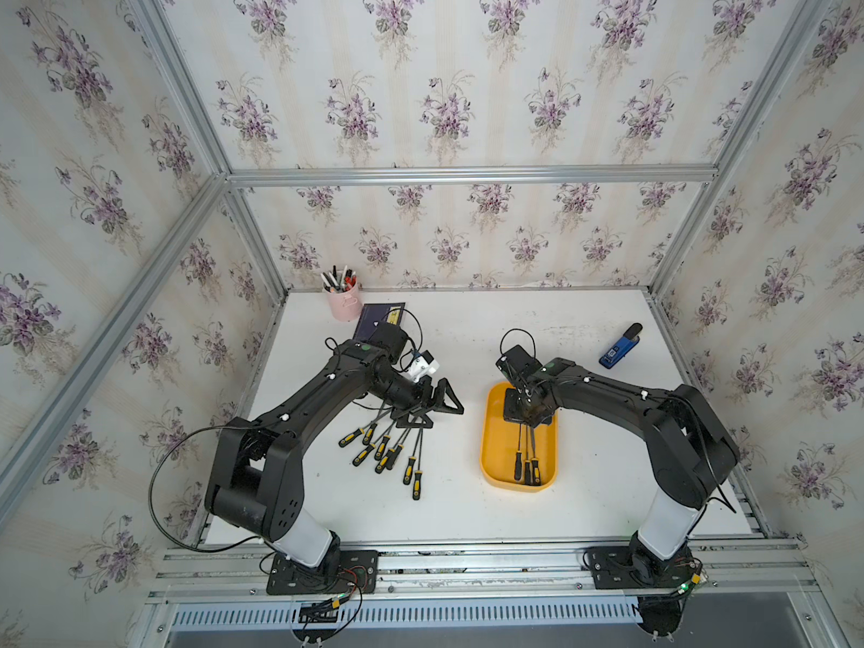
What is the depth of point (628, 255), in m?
1.194
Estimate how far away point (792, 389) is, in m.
0.794
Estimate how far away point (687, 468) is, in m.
0.470
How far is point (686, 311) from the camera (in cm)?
115.5
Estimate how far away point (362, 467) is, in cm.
88.1
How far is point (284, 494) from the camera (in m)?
0.446
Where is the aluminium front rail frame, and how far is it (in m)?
(756, 568), 0.766 m
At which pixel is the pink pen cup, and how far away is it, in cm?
(343, 289), 105.5 cm
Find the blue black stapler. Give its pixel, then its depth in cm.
(630, 338), 105.0 cm
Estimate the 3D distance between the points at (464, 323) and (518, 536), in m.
0.569
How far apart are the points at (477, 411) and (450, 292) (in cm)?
42.6
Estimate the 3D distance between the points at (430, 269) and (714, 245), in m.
0.771
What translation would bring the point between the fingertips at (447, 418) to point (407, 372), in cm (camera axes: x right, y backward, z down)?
-7.8, 1.8, -9.6
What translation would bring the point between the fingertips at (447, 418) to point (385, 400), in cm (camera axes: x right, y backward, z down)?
-11.1, 7.2, -5.0
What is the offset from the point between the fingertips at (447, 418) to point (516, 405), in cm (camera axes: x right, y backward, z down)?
14.3, -2.3, -2.3
